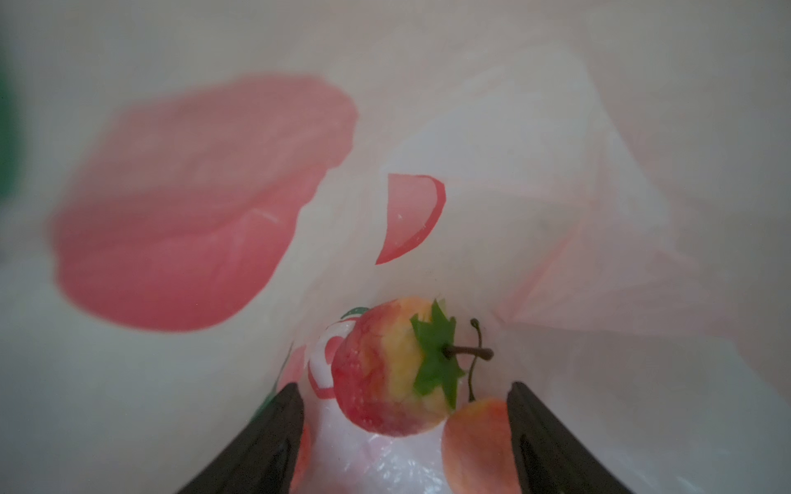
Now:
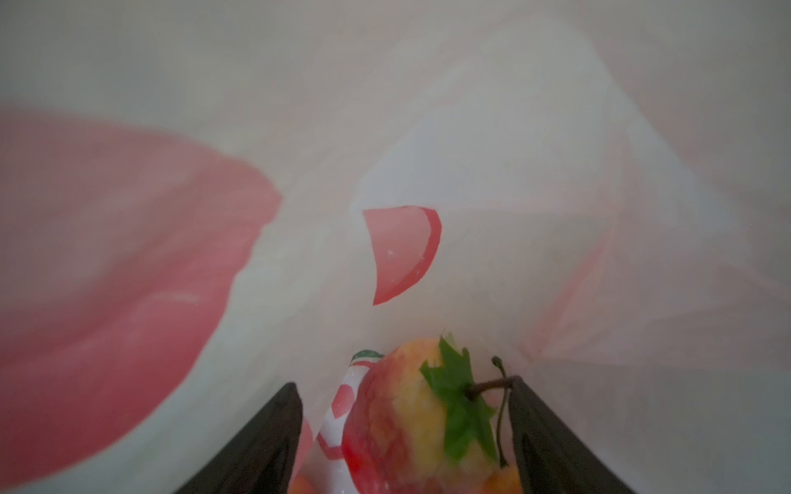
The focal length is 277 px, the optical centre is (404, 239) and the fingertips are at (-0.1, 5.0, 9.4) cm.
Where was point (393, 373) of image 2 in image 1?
[387, 317]
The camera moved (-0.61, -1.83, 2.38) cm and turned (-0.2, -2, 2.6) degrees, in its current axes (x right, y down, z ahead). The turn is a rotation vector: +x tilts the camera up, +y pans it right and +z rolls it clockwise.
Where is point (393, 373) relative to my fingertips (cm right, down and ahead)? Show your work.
Match in image 1: (387, 317)
Lens distortion: small
Corrected for the turn = (387, 317) rotated by (0.2, 2, -2.6) degrees = (400, 316)
Parallax in y = 316 − 373 = -57 px
Pixels from centre = 316 − 239 = 77 px
Depth = (focal length × move down − pixels from centre × move ahead) ÷ parallax = (277 × (-1.83) − 77 × 2.38) ÷ (-57) = (-506.91 − 183.26) ÷ (-57) = -690.17 ÷ (-57) = 12.1 cm
Right of the camera ≈ -0.5 cm
Down from the camera ≈ 5.5 cm
Offset = (right, down, depth) − fingertips = (-0.5, 5.5, 12.1) − (-0.1, 5.0, 9.4) = (-0.4, 0.5, 2.7) cm
Would closing now pinch that exact spot? no
